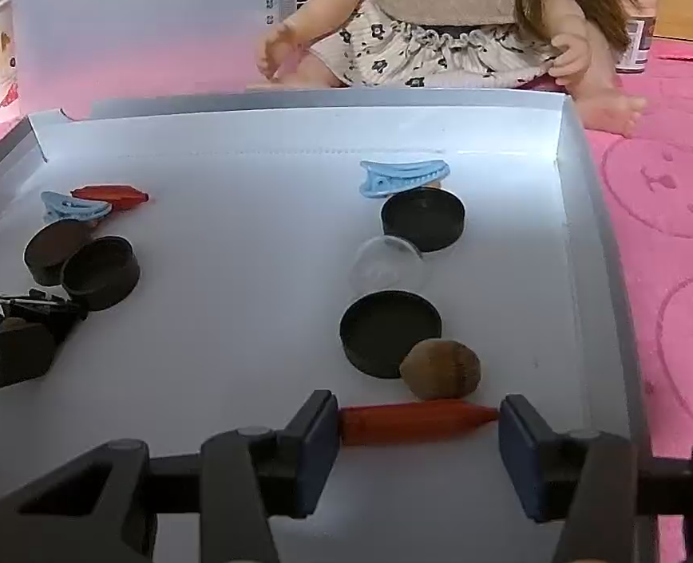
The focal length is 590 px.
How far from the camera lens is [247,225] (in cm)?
25.2

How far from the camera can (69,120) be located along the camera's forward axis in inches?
12.08

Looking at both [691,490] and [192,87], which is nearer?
[691,490]

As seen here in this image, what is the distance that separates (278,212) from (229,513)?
194 millimetres

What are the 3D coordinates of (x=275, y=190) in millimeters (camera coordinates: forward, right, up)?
(266, -32, 41)

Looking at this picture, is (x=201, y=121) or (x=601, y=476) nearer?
(x=601, y=476)

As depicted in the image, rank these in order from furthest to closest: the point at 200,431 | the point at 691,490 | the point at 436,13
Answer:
1. the point at 436,13
2. the point at 200,431
3. the point at 691,490

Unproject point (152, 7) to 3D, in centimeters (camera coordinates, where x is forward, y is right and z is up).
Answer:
(34.4, -13.1, 17.5)

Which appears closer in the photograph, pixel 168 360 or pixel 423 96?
pixel 168 360

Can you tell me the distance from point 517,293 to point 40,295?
19.0cm

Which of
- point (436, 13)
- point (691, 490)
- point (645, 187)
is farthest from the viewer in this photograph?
point (436, 13)

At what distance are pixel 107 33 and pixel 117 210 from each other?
0.544 ft

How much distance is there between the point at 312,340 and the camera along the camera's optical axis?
0.20 m

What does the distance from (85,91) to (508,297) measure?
32.6 centimetres

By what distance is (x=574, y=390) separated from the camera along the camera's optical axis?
17.5cm

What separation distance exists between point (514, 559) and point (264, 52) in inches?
10.75

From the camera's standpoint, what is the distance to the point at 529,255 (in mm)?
220

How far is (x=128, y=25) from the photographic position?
0.35 m

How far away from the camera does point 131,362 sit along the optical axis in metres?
0.21

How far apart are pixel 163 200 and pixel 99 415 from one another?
11.7cm

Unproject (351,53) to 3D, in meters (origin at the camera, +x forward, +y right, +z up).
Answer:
(0.340, 0.001, 0.137)

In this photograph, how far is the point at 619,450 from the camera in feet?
0.27

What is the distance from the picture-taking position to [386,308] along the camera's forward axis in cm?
20.3
